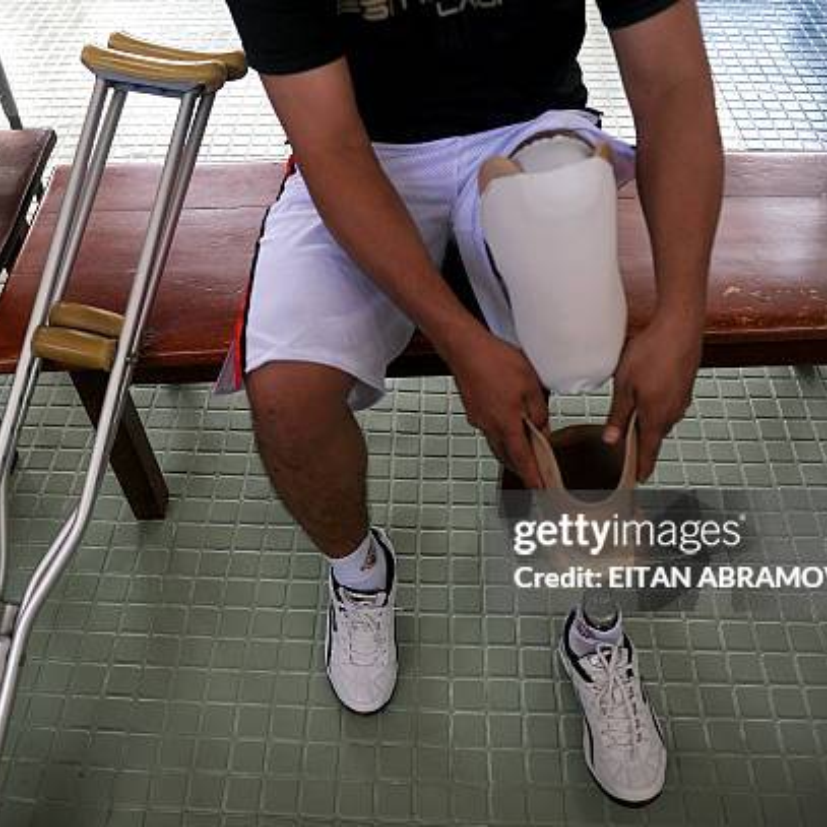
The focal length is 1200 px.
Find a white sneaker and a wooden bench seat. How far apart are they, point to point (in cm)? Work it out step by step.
White sneaker: pixel (616, 720), depth ≈ 162.7 cm
Wooden bench seat: pixel (767, 283), depth ≈ 163.9 cm
Offset in the image plane ≈ 62.9 cm
Depth offset = 163.9 - 162.7 = 1.2 cm
Total distance = sqrt(offset in the image plane^2 + depth offset^2) = sqrt(62.9^2 + 1.2^2) = 62.9 cm
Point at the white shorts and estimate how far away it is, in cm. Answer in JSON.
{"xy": [342, 293], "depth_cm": 149.4}
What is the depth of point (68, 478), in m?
2.05
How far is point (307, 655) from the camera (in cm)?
179.8
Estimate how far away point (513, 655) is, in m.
1.78
